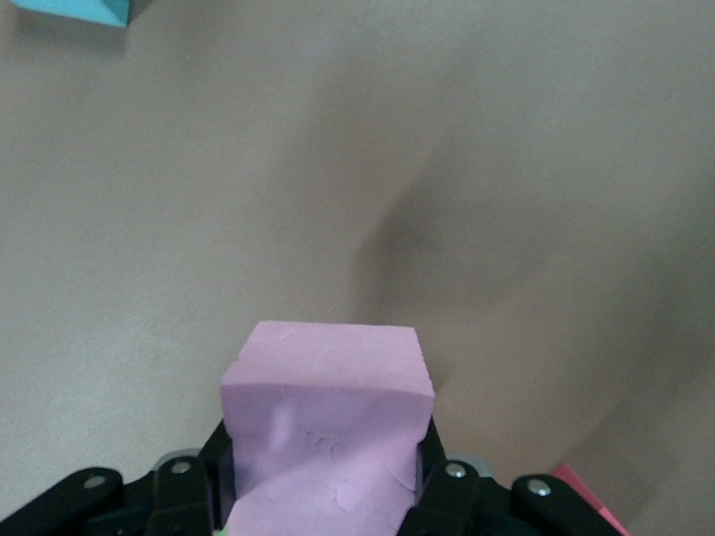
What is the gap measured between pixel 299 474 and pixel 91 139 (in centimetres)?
22.6

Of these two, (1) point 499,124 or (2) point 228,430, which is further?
(1) point 499,124

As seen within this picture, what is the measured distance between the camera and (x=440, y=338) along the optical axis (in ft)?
0.900

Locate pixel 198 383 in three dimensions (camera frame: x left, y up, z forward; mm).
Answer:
(97, -70, 269)

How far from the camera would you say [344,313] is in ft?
0.885

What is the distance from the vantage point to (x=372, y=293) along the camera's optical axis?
269 mm

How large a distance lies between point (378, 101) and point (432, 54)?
0.041 m

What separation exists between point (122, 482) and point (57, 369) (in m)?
0.196

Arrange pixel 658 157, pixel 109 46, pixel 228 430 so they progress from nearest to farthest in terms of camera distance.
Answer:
1. pixel 228 430
2. pixel 109 46
3. pixel 658 157

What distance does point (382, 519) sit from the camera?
0.133 metres

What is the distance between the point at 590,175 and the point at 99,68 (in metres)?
0.293

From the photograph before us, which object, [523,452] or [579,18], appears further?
[523,452]

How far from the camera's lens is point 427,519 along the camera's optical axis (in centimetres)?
8.8

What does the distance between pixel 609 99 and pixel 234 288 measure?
0.824 ft

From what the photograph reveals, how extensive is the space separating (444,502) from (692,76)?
299 mm

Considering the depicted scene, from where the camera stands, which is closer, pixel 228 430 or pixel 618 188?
pixel 228 430

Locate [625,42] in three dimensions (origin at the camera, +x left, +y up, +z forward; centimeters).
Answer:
(-15.8, 13.3, 26.2)

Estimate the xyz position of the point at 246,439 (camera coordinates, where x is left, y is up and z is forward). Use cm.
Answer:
(3.2, -5.0, 12.8)

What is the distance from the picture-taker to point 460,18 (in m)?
0.256

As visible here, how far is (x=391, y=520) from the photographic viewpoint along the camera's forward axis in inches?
5.23

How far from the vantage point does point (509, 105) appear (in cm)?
26.3

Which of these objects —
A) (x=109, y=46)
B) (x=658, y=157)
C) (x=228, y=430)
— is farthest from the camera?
(x=658, y=157)

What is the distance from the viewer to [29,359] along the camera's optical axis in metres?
0.262
